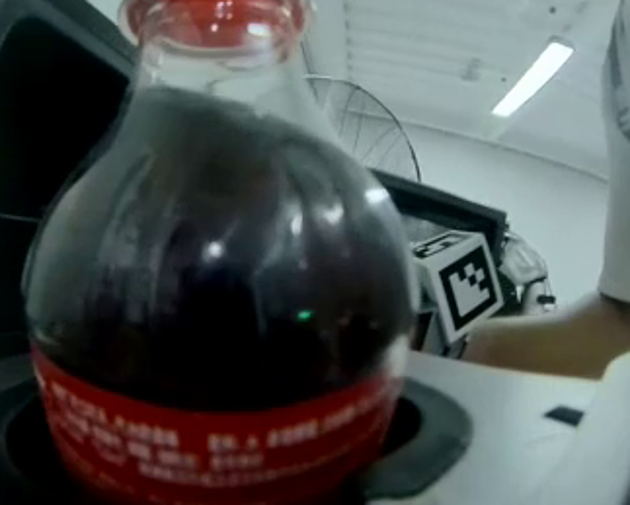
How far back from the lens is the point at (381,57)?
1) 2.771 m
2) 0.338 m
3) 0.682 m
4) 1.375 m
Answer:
1) 2.771 m
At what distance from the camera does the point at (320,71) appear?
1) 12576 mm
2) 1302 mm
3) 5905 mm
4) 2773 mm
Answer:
4) 2773 mm
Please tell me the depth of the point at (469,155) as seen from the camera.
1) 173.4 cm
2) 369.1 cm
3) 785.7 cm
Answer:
2) 369.1 cm
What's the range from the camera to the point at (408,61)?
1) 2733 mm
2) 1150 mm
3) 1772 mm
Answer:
1) 2733 mm
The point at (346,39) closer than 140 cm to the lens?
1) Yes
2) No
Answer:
2) No
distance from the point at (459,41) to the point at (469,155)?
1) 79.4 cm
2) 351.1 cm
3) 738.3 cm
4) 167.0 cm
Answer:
4) 167.0 cm
